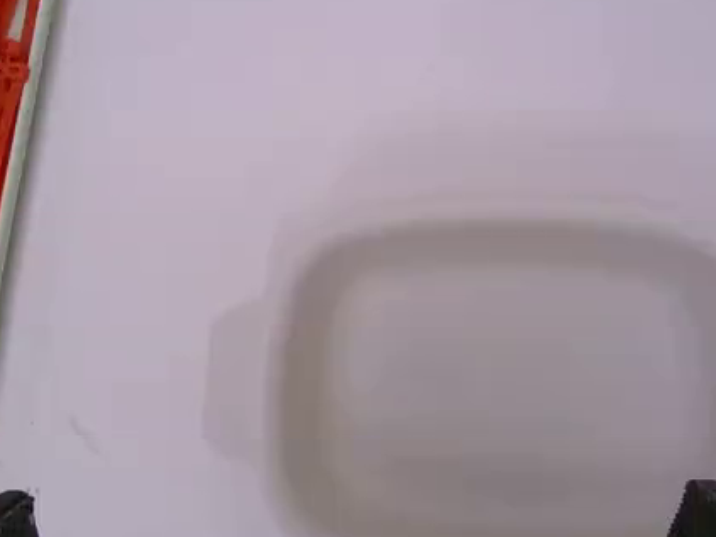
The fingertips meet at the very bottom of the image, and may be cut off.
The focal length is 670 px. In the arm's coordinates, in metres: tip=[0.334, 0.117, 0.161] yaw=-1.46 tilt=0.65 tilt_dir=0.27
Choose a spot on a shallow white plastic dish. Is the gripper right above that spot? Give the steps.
Shallow white plastic dish: at (515, 376)
Where the gripper would land: (418, 445)
Offset right in the picture ≈ 0.042 m
Offset up in the picture ≈ 0.028 m
Picture right, in the arm's axes = (cos(yaw), sin(yaw)) = (cos(-1.46), sin(-1.46)) = (0.111, -0.994)
Picture up, in the arm's axes = (-sin(yaw), cos(yaw)) = (0.994, 0.111)
Move = offset right * picture right + offset up * picture up = 0.042 * (0.111, -0.994) + 0.028 * (0.994, 0.111) = (0.032, -0.039) m
Target = tip + move = (0.334, 0.117) + (0.032, -0.039) = (0.366, 0.078) m
Distance to move = sqrt(0.032^2 + (-0.039)^2) = 0.050 m
Lined up (within 0.02 m)? 0.050 >= 0.02, so no
